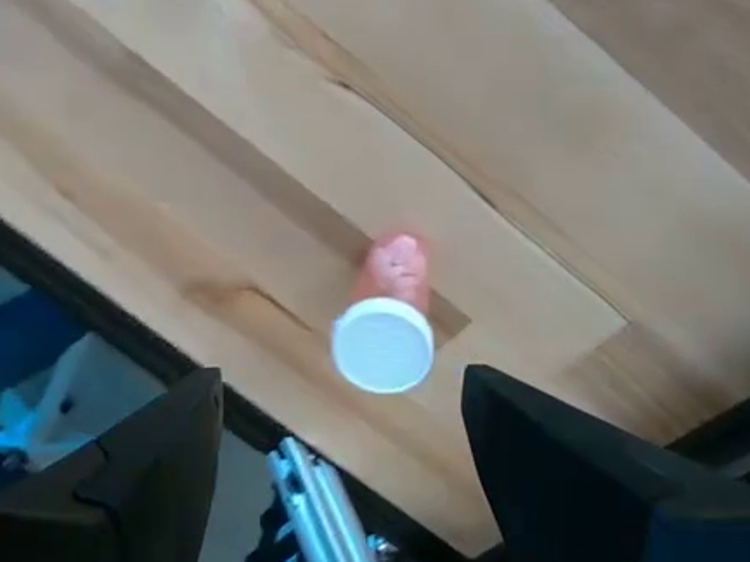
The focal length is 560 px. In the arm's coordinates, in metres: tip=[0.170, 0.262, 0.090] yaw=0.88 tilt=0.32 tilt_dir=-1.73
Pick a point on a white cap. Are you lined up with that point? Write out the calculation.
White cap: at (381, 344)
Going straight down, the gripper lands at: (410, 208)
Gap right in the image ≈ 0.001 m
Gap up in the image ≈ -0.015 m
Image right, in the arm's axes = (cos(yaw), sin(yaw)) = (cos(0.88), sin(0.88)) = (0.637, 0.771)
Image up, in the arm's axes = (-sin(yaw), cos(yaw)) = (-0.771, 0.637)
Move = gap right × image right + gap up × image up = 0.001 × (0.637, 0.771) + (-0.015) × (-0.771, 0.637) = (0.012, -0.009) m
New position = tip + move = (0.170, 0.262) + (0.012, -0.009) = (0.182, 0.253) m
Length of the move = √(0.012² + (-0.009)²) = 0.015 m
Lined up (within 0.02 m)? 0.015 < 0.02, so yes
